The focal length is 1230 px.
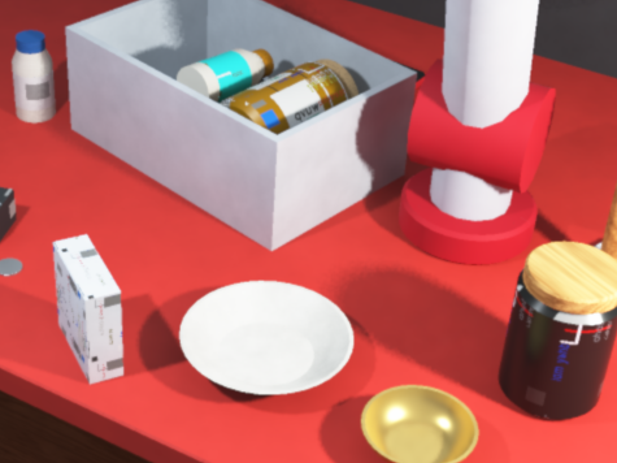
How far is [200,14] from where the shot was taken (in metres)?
1.380

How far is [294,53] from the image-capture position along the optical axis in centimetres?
131.6

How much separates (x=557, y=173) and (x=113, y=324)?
21.79 inches

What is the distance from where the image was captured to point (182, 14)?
4.456 ft

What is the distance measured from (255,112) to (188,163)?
0.093 meters

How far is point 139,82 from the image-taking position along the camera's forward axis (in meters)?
1.200

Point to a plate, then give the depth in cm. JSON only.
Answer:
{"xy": [266, 337], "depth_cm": 105.3}

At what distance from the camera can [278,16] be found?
4.295 feet

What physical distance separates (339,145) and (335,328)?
0.675 ft

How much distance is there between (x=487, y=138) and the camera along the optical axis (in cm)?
109.6

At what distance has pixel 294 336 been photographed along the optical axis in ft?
3.465

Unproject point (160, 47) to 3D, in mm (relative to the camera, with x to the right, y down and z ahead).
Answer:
(-163, -203, 1355)

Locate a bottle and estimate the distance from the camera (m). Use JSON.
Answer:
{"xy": [33, 78], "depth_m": 1.294}

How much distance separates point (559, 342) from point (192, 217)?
0.410 meters

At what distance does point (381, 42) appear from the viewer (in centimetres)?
153.4

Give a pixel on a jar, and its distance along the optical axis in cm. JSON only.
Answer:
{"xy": [561, 329], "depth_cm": 93.7}

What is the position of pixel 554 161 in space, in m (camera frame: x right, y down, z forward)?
(0.265, -0.075, 1.326)
